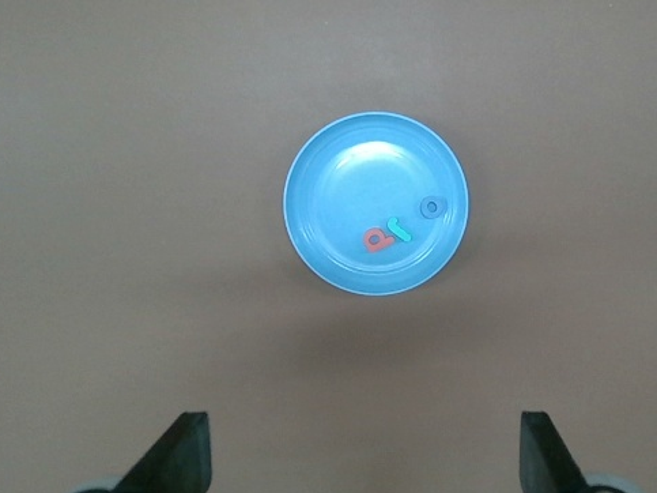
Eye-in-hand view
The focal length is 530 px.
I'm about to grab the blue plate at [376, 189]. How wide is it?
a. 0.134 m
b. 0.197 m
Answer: b.
